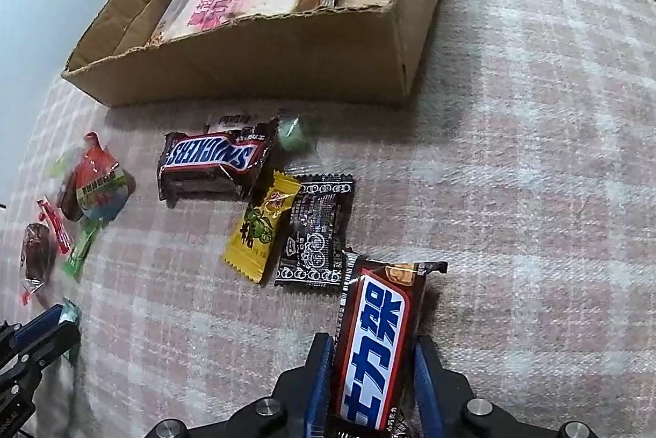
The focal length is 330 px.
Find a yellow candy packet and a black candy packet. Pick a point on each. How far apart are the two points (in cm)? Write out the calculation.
Yellow candy packet: pixel (249, 248), depth ≈ 14.1 cm
Black candy packet: pixel (311, 251), depth ≈ 13.3 cm
Difference in the image plane ≈ 3.0 cm
Depth difference = 14.1 - 13.3 = 0.8 cm
Distance = √(difference in the image plane² + depth difference²) = √(3.0² + 0.8²) = 3.1 cm
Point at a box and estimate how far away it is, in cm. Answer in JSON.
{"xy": [359, 49], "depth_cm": 10.7}
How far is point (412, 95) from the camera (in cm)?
14.6
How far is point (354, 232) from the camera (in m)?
0.14
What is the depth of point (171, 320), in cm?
14.7
